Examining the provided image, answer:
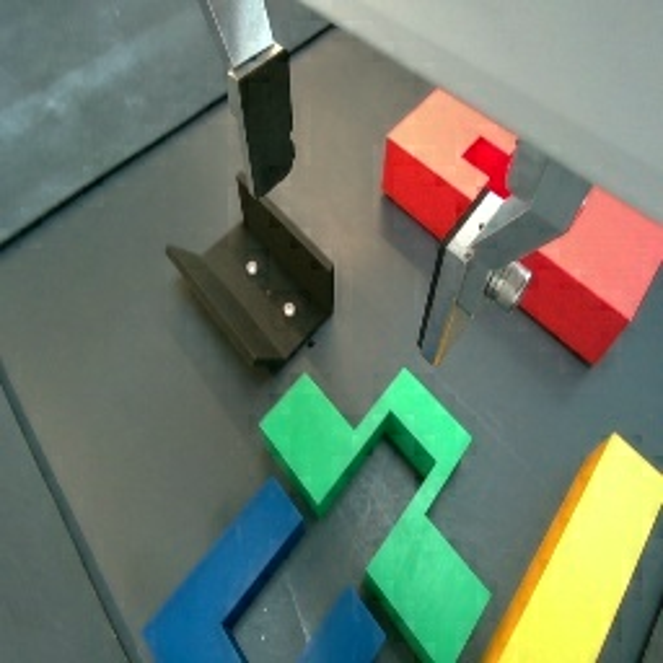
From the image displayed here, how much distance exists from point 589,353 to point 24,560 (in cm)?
41.9

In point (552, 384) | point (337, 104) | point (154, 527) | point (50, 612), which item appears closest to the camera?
point (50, 612)

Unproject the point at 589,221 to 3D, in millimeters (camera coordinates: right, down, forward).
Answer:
(220, -68, 332)

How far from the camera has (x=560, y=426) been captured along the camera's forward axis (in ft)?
1.027

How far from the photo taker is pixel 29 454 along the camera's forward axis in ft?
0.964

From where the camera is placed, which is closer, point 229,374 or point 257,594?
point 257,594

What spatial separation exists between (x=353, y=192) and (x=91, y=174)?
0.276 meters

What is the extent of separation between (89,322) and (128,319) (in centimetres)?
3.5

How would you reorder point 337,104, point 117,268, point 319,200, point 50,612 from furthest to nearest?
point 337,104
point 319,200
point 117,268
point 50,612

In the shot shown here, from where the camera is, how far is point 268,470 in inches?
11.79

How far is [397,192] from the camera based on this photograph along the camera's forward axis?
1.329 ft

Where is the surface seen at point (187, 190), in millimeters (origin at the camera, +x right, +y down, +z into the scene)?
(-145, -112, 427)

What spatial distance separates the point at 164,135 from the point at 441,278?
0.438m

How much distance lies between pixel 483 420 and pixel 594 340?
4.01 inches

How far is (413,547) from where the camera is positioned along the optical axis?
24.7cm

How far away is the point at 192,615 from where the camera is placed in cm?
23.2

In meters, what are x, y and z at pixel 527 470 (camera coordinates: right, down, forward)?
(0.151, 0.078, 0.298)

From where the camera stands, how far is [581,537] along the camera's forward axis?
0.243m

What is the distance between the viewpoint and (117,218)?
41.0 cm

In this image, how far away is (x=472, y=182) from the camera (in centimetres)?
35.2

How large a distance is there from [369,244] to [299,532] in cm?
21.6

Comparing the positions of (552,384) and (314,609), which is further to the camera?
(552,384)

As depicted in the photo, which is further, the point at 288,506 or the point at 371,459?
the point at 371,459
